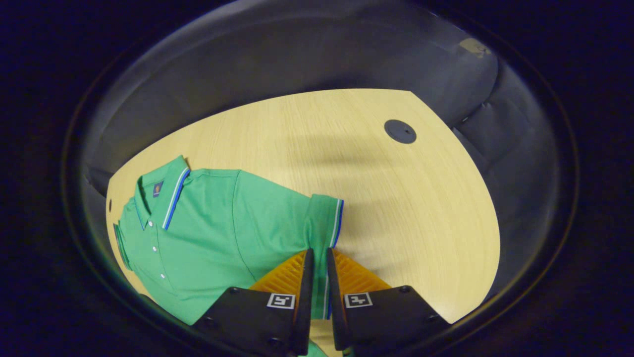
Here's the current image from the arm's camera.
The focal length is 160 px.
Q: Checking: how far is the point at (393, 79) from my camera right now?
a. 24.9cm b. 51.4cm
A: a
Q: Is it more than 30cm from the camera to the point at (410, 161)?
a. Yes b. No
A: b
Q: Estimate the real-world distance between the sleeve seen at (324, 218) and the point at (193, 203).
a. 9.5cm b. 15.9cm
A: b
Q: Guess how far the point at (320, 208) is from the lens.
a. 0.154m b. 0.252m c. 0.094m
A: a
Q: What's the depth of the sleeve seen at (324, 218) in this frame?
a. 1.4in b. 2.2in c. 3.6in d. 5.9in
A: d
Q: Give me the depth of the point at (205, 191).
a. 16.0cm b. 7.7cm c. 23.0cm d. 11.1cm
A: a
